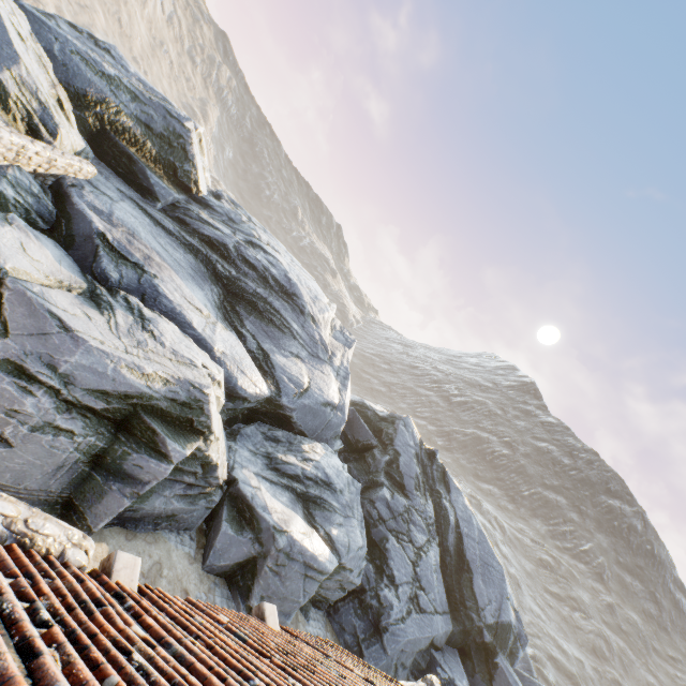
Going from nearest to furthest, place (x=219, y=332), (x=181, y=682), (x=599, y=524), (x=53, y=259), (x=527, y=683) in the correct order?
(x=181, y=682), (x=53, y=259), (x=219, y=332), (x=527, y=683), (x=599, y=524)

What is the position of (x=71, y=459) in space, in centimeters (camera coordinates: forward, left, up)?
(643, 510, -218)

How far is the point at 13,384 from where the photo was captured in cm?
551

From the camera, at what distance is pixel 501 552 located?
47469 millimetres

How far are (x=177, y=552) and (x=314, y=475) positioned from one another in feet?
17.9

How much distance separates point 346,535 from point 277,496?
334 centimetres

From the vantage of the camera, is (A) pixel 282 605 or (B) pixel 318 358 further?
(B) pixel 318 358

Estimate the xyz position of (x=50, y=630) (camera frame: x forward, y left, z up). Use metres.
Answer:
(2.17, 1.85, -1.82)

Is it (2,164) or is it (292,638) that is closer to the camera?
(292,638)

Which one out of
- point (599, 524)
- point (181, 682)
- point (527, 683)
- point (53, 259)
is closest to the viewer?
point (181, 682)

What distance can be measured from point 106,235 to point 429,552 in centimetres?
1860

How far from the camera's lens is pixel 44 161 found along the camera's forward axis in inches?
396

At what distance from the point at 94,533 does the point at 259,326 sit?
9.80 m

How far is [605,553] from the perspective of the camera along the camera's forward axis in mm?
69938

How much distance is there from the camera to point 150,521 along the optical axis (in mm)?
8719

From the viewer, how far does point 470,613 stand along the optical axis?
1645cm

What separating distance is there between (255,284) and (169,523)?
10.7 meters

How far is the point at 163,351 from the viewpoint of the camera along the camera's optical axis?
329 inches

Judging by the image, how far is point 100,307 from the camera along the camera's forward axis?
8.41 metres

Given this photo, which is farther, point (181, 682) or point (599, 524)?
point (599, 524)

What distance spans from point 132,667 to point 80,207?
1224cm

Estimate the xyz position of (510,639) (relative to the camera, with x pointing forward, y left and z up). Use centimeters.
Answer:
(1831, -896, -1582)

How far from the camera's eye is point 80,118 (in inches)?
521
